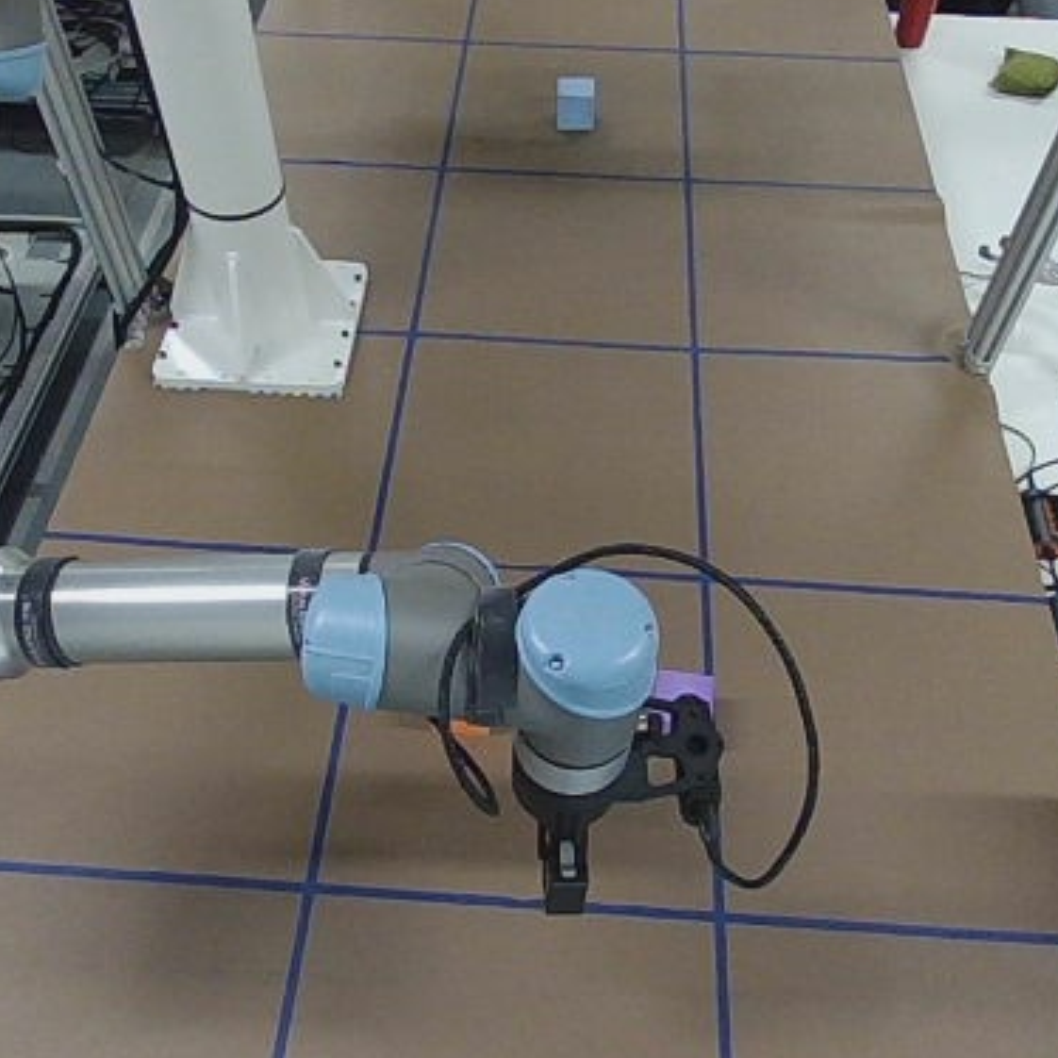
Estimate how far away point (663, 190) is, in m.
1.69
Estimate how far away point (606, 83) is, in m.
1.86
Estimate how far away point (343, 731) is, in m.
1.12
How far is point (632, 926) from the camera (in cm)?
100.1
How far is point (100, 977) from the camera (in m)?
0.97
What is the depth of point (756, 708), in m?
1.14
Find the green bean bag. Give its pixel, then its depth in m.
(1025, 72), 2.018 m
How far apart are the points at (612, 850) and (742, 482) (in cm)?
52.1
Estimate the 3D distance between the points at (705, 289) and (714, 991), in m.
1.00
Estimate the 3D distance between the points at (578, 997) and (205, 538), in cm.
68.7
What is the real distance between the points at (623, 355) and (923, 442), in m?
0.41
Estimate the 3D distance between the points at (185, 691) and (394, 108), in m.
1.17
